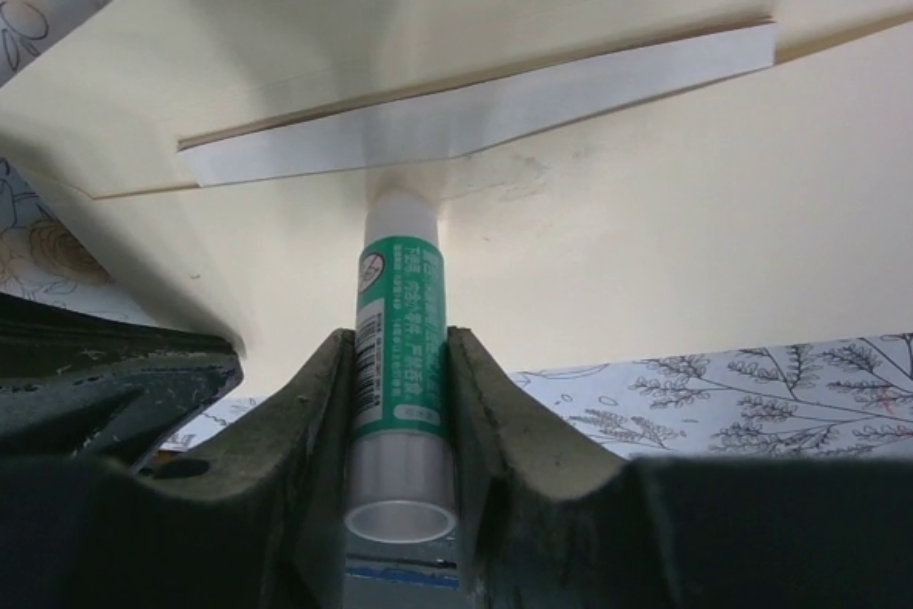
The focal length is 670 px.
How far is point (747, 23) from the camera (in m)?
0.124
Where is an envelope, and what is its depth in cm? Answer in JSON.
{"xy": [756, 211], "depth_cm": 15.4}
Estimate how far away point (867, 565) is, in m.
0.030
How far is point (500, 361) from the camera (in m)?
0.206
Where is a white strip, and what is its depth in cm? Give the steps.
Pixel: (429, 127)
Endpoints: (196, 179), (773, 52)
Apparent size = sqrt((773 - 196)**2 + (179 - 52)**2) = 591 px
Actual size ~ 13.0 cm
Depth = focal length * actual size / apparent size = 670 * 13.0 / 591 = 14.7 cm
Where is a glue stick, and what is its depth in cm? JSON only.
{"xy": [401, 458], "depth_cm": 11.3}
